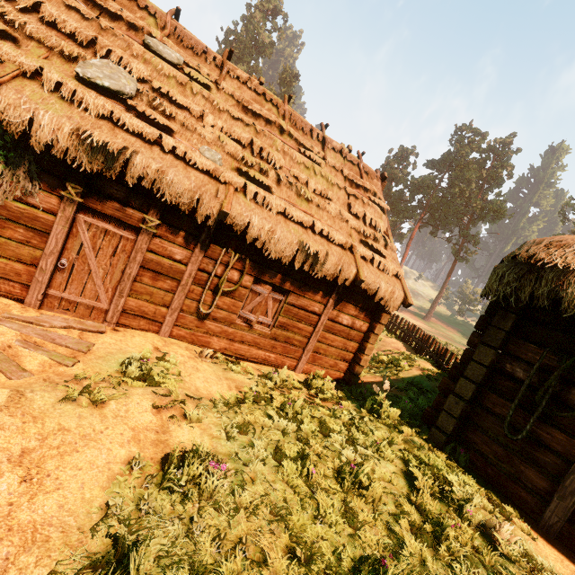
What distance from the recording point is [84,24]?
20.7ft

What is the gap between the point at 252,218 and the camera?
661cm

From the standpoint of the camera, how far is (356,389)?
26.7 feet

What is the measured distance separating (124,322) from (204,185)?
3.59 metres

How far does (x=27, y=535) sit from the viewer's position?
6.84ft

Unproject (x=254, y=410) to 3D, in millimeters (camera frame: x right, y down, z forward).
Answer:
(-538, 2013, 4719)

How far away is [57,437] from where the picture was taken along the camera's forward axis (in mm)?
2893

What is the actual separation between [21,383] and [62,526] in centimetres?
211

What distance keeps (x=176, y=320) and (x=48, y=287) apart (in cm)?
260

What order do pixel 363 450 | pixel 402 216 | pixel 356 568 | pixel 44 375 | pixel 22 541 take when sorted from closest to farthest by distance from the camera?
1. pixel 22 541
2. pixel 356 568
3. pixel 44 375
4. pixel 363 450
5. pixel 402 216

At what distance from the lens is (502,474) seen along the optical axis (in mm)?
4895

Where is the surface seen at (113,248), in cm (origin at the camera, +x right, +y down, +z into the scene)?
(-372, -84, 616)

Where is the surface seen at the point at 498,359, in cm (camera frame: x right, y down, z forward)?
(394, 135, 538)

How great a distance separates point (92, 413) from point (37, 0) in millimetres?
8001

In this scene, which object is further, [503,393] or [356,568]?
[503,393]

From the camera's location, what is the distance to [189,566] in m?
2.29

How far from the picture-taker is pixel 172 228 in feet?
21.0

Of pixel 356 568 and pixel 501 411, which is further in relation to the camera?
pixel 501 411

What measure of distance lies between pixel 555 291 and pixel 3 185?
9557 millimetres

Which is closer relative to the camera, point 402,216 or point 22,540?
point 22,540

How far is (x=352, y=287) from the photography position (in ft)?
28.4

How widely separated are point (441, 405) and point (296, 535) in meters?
4.34

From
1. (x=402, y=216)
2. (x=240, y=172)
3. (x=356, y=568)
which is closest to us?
(x=356, y=568)
